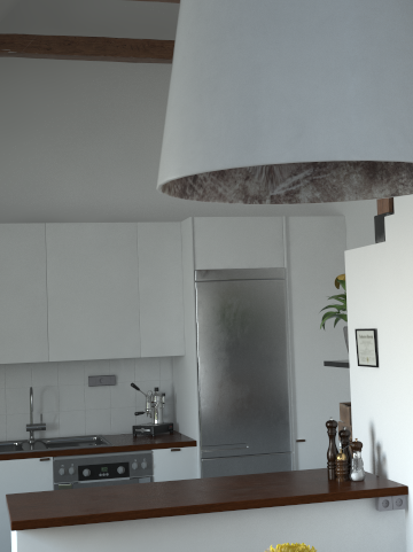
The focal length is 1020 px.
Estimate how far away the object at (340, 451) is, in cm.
475.9
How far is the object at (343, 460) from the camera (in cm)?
467.3
